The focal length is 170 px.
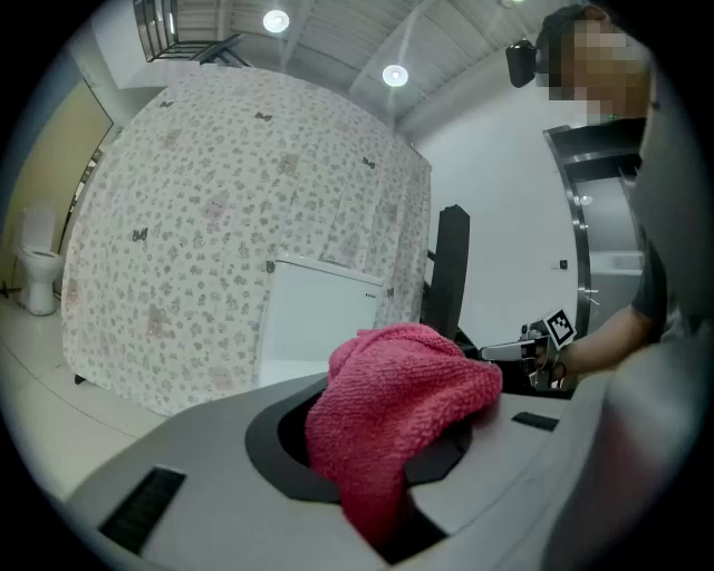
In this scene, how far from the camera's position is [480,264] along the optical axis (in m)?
1.85

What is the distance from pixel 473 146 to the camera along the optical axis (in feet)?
6.60

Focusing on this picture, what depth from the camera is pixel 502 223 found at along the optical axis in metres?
1.67

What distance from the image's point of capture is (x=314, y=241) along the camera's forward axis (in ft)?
2.29

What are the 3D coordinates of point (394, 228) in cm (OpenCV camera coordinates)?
(21.4, -32.1, 93.5)

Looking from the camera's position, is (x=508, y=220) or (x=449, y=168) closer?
(x=508, y=220)

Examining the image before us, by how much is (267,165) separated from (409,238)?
0.87 meters

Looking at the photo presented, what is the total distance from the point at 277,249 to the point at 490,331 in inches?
88.53

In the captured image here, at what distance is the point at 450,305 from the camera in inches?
35.55

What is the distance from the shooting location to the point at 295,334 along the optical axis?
17.45 inches

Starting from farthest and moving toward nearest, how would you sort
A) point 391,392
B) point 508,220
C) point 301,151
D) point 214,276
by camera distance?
1. point 508,220
2. point 301,151
3. point 214,276
4. point 391,392

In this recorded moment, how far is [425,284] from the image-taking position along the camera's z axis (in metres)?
1.09

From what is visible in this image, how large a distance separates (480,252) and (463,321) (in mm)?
920

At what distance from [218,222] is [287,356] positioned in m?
0.55

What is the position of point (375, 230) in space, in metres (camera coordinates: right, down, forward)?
(0.095, -0.282, 0.864)

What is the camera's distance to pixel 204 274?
19.41 inches

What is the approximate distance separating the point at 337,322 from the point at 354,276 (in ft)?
0.51

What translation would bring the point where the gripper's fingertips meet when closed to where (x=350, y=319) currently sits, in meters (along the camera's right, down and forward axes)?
(-0.029, 0.063, 0.421)

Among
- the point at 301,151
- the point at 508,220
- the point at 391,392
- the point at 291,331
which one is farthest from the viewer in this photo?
the point at 508,220

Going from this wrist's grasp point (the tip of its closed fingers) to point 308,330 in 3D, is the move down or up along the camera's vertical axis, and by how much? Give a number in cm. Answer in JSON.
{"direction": "down", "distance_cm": 8.3}

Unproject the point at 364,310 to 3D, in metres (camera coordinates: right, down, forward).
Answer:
(0.023, 0.092, 0.556)

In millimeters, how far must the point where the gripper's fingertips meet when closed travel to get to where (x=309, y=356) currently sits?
418

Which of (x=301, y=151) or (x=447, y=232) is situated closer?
(x=301, y=151)

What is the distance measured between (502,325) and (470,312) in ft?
1.37

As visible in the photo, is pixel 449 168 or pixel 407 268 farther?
pixel 449 168

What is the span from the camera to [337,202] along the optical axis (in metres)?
0.75

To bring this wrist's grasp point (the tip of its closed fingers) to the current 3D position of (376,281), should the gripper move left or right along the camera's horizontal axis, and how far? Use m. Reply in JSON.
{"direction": "right", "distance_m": 0.058}
